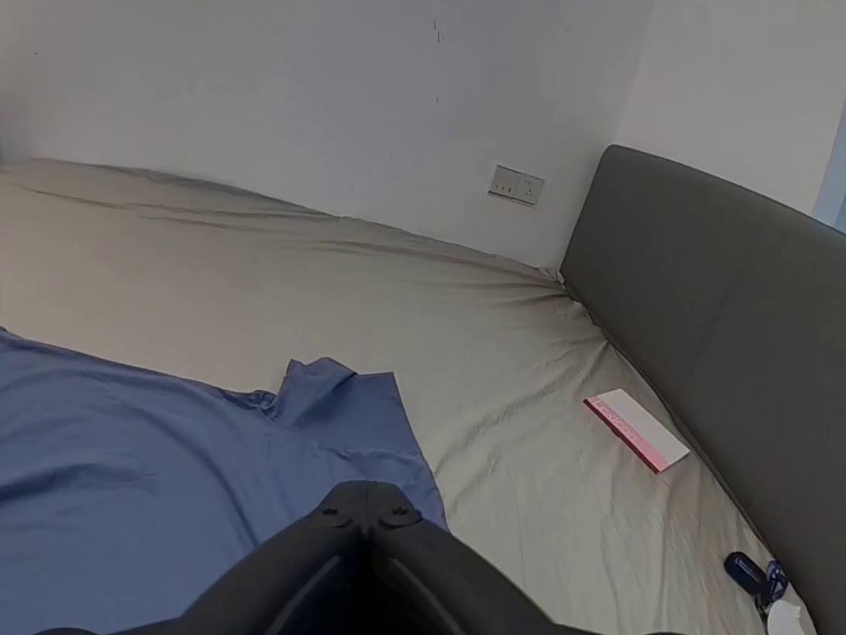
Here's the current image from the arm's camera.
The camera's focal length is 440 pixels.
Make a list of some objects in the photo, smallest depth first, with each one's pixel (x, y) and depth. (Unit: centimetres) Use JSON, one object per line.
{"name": "pink and white box", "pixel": [645, 435], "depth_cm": 71.0}
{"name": "white wall socket", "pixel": [507, 183], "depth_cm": 136.3}

